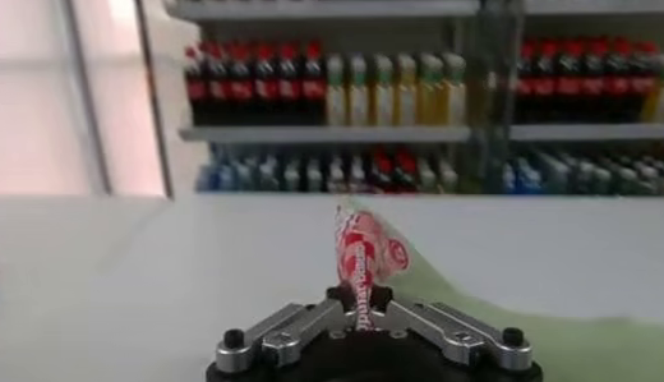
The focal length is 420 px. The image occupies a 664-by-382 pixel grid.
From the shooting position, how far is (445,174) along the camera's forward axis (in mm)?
1348

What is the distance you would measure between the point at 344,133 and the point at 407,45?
18.59 inches

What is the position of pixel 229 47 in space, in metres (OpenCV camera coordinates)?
(-0.323, -0.449, 1.322)

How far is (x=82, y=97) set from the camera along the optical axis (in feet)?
6.104

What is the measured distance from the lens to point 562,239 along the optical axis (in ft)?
1.601

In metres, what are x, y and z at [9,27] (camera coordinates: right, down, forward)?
(-1.384, -0.700, 1.796)

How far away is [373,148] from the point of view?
4.845 ft

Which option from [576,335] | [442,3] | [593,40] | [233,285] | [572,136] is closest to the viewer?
[576,335]

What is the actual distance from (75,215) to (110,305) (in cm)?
23.8

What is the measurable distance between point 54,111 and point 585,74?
214.0cm

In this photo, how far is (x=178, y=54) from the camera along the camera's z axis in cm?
170.3

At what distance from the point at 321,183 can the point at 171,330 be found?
101.3 centimetres

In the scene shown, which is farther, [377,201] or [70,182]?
[70,182]

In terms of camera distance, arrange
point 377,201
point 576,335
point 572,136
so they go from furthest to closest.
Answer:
1. point 572,136
2. point 377,201
3. point 576,335

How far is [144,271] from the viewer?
442 mm

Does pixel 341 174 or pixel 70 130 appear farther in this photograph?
pixel 70 130

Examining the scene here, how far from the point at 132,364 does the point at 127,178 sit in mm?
1917

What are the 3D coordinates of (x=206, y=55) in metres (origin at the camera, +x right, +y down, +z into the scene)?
(-0.379, -0.407, 1.268)

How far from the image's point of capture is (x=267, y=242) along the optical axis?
49.6 cm

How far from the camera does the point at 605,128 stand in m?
1.250

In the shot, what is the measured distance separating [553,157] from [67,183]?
2.149m

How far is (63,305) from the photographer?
0.393m

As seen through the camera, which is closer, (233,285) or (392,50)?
(233,285)
